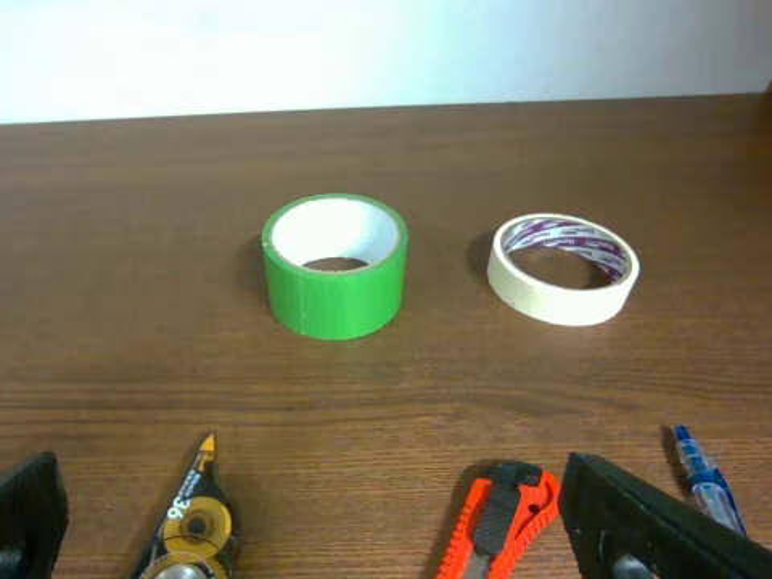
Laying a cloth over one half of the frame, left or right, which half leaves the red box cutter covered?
Right.

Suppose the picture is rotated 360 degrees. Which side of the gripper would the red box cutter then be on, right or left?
Right.

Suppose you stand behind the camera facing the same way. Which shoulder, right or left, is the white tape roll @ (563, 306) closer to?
Right.

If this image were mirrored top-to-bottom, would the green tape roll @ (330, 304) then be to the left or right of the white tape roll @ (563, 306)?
Left.

